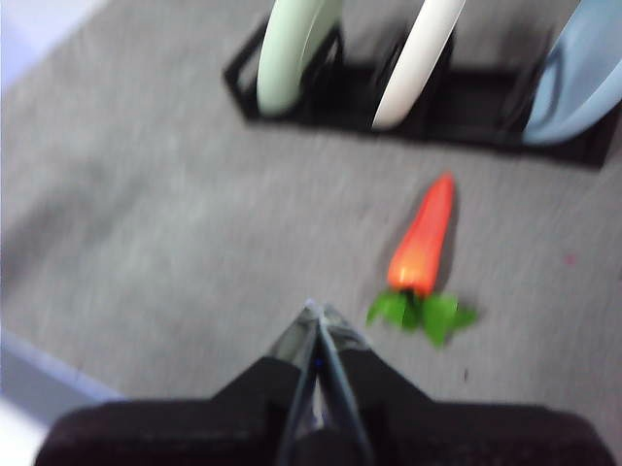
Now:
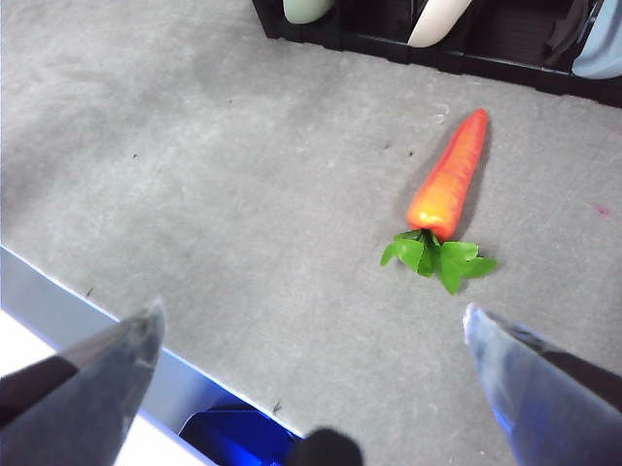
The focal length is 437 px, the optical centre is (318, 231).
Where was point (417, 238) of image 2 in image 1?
[399, 294]
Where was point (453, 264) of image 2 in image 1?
[436, 318]
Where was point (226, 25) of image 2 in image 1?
[210, 116]
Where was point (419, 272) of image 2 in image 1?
[404, 328]
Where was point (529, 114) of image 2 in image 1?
[490, 176]
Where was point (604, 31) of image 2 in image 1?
[548, 100]
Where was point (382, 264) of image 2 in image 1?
[368, 322]
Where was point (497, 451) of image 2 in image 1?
out of view
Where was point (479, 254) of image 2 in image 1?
[459, 308]
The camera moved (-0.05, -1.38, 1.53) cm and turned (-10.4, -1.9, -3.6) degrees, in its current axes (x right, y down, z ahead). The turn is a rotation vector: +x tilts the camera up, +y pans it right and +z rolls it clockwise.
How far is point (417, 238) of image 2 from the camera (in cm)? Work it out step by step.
In image 1: (399, 294)
Lens distortion: small
Without the rotation = (399, 294) rotated by (10.4, 1.9, 3.6) degrees = (412, 220)
Parallax in y = 220 - 238 = -18 px
Pixels from centre = 220 - 231 = -11 px
Depth = (focal length · move down - pixels from centre · move ahead) / parallax = (437 · (-1.38) - (-11) · 1.53) / (-18) = (-603.06 - (-16.83)) / (-18) = -586.23 / (-18) = 32.6 cm
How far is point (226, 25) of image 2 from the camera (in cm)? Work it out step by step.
In image 1: (210, 116)
Lens distortion: small
Without the rotation = (210, 116) rotated by (10.4, 1.9, 3.6) degrees = (229, 20)
Parallax in y = 20 - 25 = -5 px, too small to triangulate
Depth ≈ 55.1 cm
